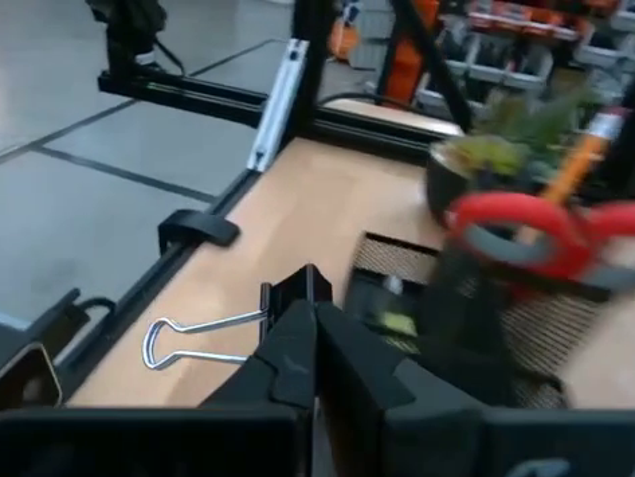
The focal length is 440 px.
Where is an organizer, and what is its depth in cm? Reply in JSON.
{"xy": [501, 363], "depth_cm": 20.4}
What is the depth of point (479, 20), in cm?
176.4
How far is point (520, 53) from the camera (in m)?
1.72
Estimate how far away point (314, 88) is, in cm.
48.2
